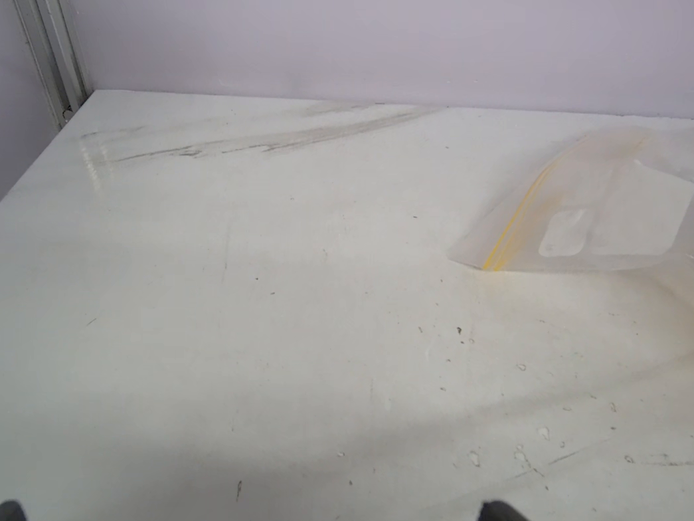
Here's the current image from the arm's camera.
- camera depth of point (136, 506): 161mm
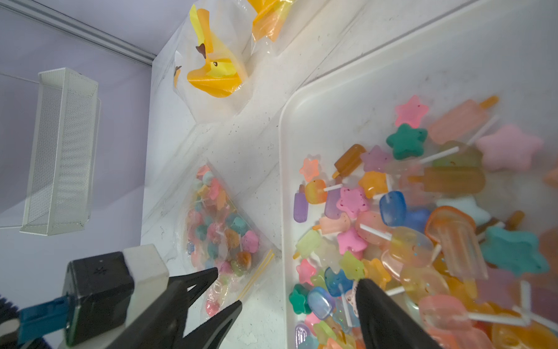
- camera depth of point (118, 218): 587mm
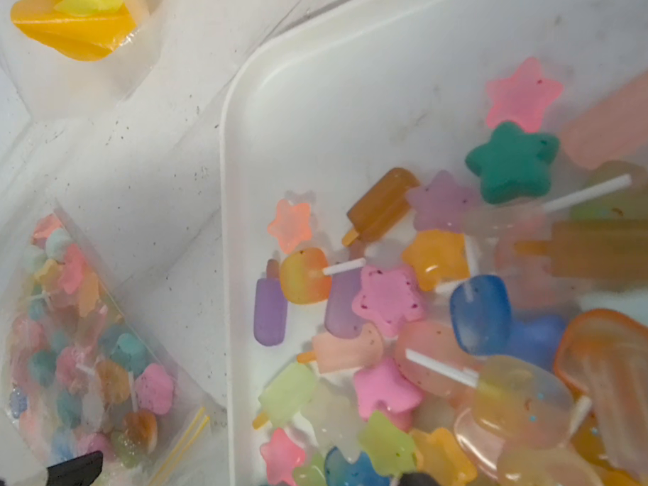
- camera depth of point (425, 154): 187mm
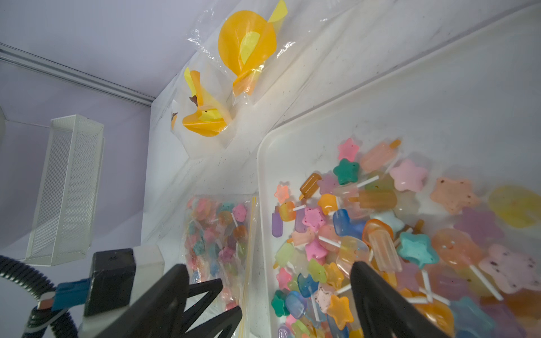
- camera depth of point (132, 272): 140mm
